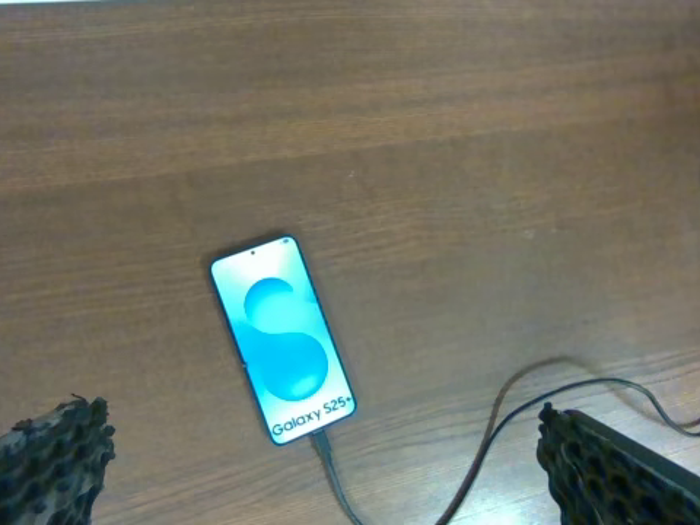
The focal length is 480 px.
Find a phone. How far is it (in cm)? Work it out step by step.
Position in the image: (277, 323)
Edges: (249, 248), (317, 430)
Size in the image = sqrt((317 - 249)^2 + (430 - 248)^2) = 194 px
Physical size: about 15.8 cm
Distance from the camera = focal length * physical size / size in the image = 480 * 15.8 / 194 = 39.1 cm
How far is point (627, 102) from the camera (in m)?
0.496
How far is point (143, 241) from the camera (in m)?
0.376
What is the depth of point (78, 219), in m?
0.367
